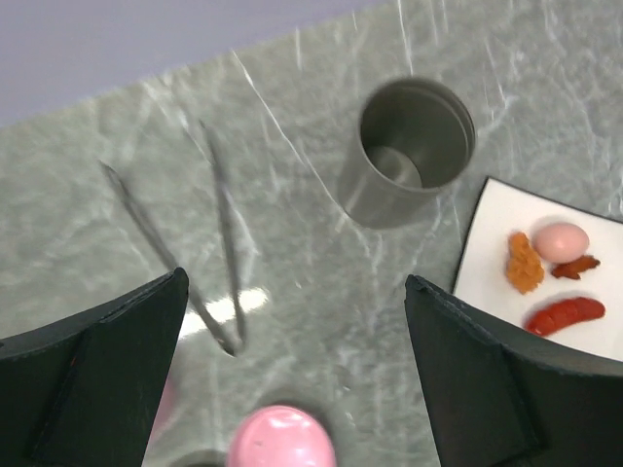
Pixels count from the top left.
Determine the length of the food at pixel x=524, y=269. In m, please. 0.06
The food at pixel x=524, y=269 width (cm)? 4
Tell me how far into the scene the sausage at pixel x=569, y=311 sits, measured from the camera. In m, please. 0.42
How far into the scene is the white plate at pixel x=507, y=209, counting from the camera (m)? 0.46
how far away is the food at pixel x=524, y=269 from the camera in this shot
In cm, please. 42
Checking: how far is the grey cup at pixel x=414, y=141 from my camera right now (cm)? 42
